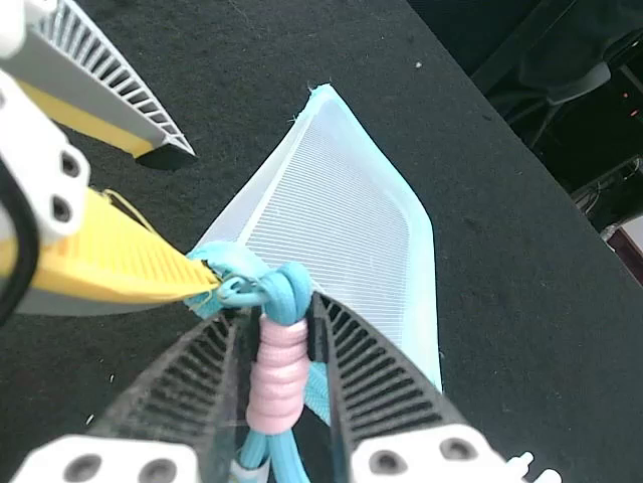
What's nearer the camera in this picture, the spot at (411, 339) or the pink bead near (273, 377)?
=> the pink bead near (273, 377)
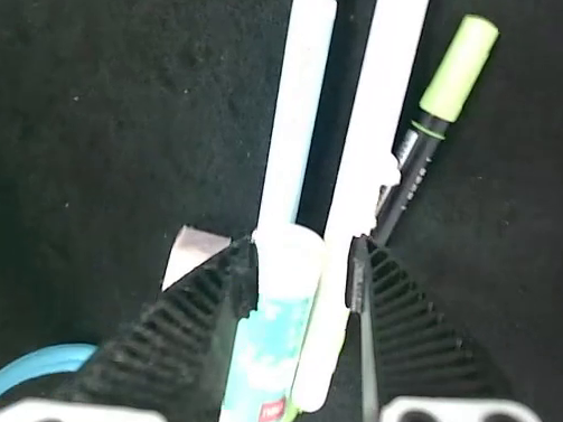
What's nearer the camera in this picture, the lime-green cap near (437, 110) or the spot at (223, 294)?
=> the spot at (223, 294)
